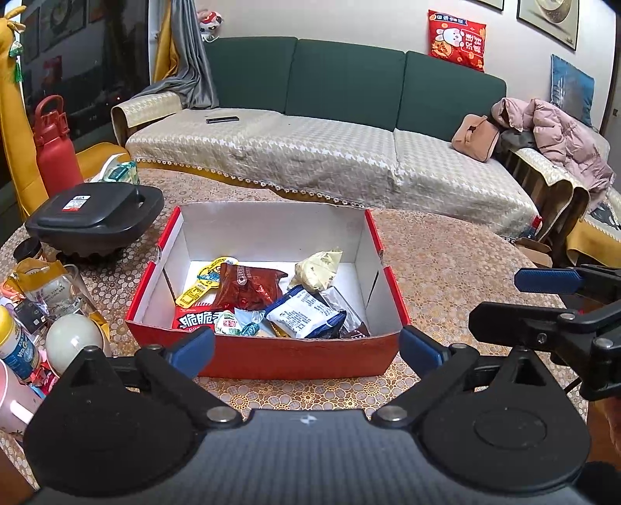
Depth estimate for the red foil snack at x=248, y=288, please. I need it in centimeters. 36.4cm.
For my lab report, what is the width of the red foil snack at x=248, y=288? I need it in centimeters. 5.7cm.
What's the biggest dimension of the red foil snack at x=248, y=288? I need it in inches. 3.3in.
